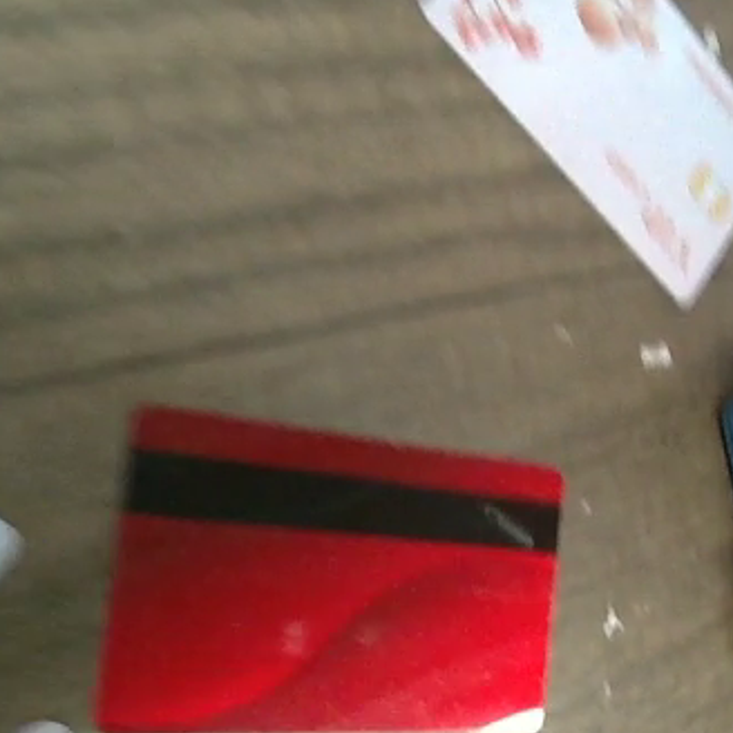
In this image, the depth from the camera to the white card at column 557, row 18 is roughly 0.185 m.
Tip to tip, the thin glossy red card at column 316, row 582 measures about 0.084 m.
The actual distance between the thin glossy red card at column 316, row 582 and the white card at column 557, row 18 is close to 0.128 m.
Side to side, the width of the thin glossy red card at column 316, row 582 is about 0.053 m.
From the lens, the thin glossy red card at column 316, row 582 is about 0.157 m away.
